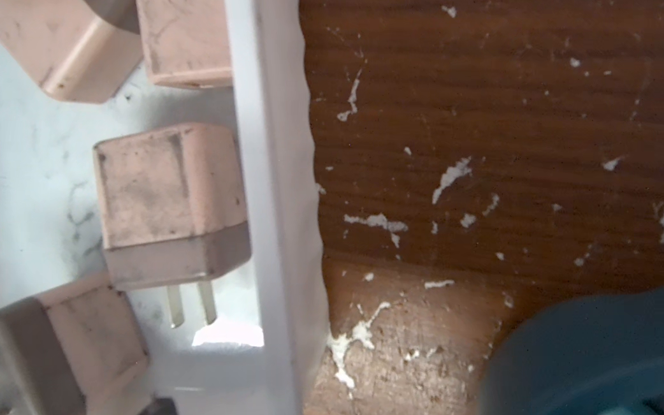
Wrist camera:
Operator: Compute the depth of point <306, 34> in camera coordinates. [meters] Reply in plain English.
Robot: Measured from the camera, point <306, 34> is 0.144 meters away.
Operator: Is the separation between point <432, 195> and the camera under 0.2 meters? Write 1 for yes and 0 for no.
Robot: 1
